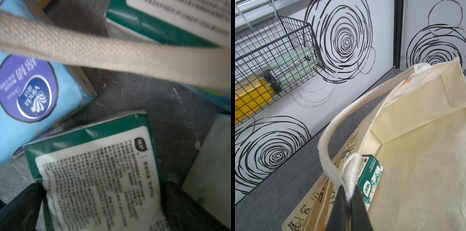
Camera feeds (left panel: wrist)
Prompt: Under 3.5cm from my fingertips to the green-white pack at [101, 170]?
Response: yes

